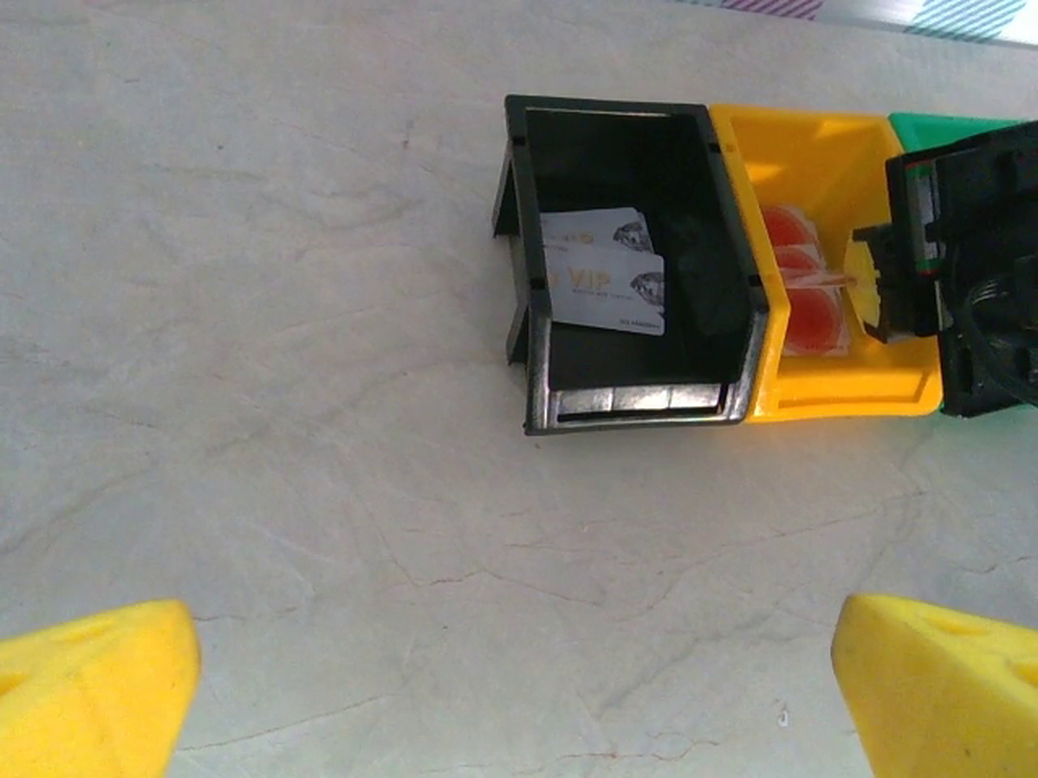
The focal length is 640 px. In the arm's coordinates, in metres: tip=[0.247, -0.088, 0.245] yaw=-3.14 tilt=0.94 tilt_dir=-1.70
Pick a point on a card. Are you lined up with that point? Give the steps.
Card: pixel (600, 287)
Where the gripper would land if lowered vertically: (427, 687)
Offset right in the image ≈ 0.093 m
Offset up in the image ≈ 0.223 m
Image right, in the arm's axes = (cos(yaw), sin(yaw)) = (cos(-3.14), sin(-3.14)) = (-1.000, -0.002)
Image up, in the arm's axes = (-sin(yaw), cos(yaw)) = (0.002, -1.000)
Move = offset right × image right + offset up × image up = 0.093 × (-1.000, -0.002) + 0.223 × (0.002, -1.000) = (-0.093, -0.223) m
Target = tip + move = (0.247, -0.088) + (-0.093, -0.223) = (0.154, -0.311) m
Distance to move = √((-0.093)² + (-0.223)²) = 0.242 m
Lined up (within 0.02 m)? 0.242 ≥ 0.02, so no
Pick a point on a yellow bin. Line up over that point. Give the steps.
Yellow bin: pixel (819, 162)
Where the gripper would land if lowered vertically: (427, 687)
Offset right in the image ≈ 0.233 m
Offset up in the image ≈ 0.307 m
Image right, in the arm's axes = (cos(yaw), sin(yaw)) = (cos(-3.14), sin(-3.14)) = (-1.000, -0.002)
Image up, in the arm's axes = (-sin(yaw), cos(yaw)) = (0.002, -1.000)
Move = offset right × image right + offset up × image up = 0.233 × (-1.000, -0.002) + 0.307 × (0.002, -1.000) = (-0.232, -0.307) m
Target = tip + move = (0.247, -0.088) + (-0.232, -0.307) = (0.015, -0.395) m
Distance to move = √((-0.232)² + (-0.307)²) = 0.385 m
Lined up before moving (within 0.02 m)? 0.385 ≥ 0.02, so no
